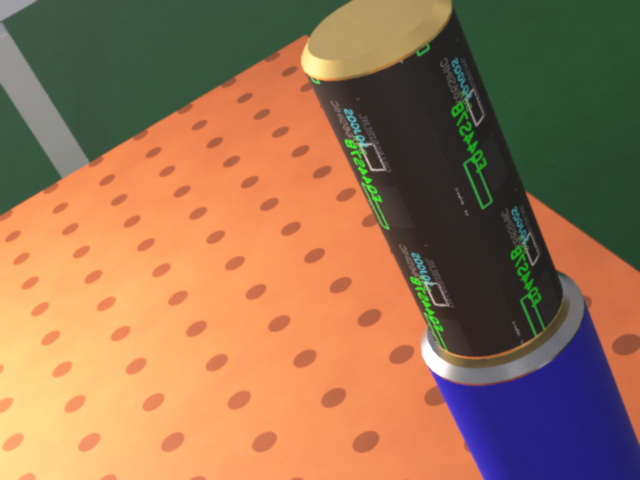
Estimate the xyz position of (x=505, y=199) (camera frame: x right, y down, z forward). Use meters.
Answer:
(0.064, -0.014, 0.407)

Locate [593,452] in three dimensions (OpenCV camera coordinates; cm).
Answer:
(10.7, 8.3, 46.3)

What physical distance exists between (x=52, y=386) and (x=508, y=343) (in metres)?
0.654

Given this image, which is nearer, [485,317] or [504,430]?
[485,317]

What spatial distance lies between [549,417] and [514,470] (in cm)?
3.2

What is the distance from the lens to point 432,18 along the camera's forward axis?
374 mm

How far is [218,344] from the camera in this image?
0.958 metres

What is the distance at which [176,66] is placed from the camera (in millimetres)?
3399

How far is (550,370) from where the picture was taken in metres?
0.437

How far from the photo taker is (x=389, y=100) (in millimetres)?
375

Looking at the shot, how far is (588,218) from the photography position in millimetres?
2082

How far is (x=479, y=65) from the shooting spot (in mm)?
2675

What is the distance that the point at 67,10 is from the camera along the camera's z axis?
4221 mm

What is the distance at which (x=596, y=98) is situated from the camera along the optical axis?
2372 mm

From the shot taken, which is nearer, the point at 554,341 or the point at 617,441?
the point at 554,341

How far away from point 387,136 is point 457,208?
0.037 meters

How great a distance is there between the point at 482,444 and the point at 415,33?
177mm

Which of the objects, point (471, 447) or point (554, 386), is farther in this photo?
point (471, 447)

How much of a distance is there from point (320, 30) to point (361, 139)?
4.1cm

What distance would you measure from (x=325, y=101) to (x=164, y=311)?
0.664 metres

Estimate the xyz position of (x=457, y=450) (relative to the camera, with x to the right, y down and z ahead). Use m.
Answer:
(0.088, 0.134, 0.759)
